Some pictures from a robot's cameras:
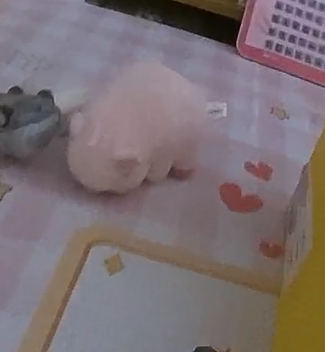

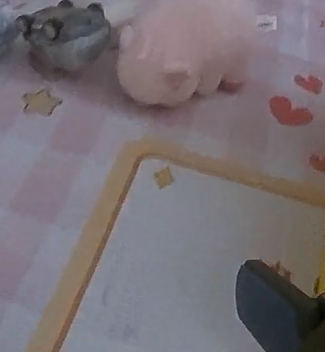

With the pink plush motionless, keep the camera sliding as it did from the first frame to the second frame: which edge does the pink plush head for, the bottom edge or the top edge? The top edge.
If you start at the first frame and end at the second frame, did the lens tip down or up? Down.
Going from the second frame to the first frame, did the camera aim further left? No.
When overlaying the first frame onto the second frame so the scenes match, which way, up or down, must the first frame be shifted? Up.
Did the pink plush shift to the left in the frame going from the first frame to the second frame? No.
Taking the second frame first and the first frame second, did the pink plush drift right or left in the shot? Left.
